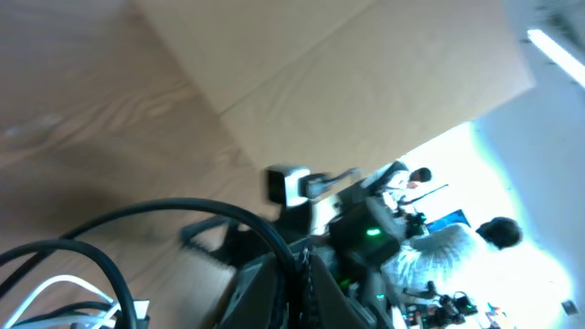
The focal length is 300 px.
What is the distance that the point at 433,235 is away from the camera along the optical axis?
66.76 inches

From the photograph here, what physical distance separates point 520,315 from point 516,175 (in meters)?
1.81

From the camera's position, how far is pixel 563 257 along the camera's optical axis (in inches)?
134.91

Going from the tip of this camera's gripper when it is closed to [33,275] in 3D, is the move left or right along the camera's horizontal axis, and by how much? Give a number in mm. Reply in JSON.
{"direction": "left", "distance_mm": 311}

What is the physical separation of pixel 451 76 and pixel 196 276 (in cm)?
76.6

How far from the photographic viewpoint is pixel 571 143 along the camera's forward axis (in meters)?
3.17

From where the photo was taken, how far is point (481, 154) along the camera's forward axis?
3388 millimetres

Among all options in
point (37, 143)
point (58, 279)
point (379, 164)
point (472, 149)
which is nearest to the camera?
point (58, 279)

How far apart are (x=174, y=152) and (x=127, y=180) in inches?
6.01

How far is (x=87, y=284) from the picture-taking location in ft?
1.26

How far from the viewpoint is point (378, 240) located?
0.31 metres

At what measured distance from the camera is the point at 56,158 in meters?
0.44

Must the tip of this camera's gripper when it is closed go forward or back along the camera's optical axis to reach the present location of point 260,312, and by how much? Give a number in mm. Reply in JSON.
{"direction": "back", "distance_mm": 35}

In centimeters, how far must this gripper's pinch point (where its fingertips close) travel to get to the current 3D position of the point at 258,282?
2.5

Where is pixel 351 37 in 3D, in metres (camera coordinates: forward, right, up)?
(0.777, 0.148, 0.335)

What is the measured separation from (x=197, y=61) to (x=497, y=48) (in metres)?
0.80

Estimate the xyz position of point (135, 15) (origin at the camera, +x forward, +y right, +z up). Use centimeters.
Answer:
(80.6, -43.7, 41.0)

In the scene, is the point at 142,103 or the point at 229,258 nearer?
the point at 229,258

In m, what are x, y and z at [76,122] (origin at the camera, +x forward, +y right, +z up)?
(0.496, -0.370, 0.070)

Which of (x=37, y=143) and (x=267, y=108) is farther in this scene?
(x=267, y=108)

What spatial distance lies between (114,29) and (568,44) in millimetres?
4149

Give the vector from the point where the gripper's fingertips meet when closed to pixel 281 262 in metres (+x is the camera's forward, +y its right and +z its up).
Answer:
(-0.010, -0.003, 0.005)

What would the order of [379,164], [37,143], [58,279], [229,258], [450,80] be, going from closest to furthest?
1. [229,258]
2. [58,279]
3. [37,143]
4. [450,80]
5. [379,164]

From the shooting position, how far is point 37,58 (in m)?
0.49

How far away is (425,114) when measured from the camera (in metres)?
0.81

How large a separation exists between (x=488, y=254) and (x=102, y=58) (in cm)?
185.2

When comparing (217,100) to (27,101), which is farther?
(217,100)
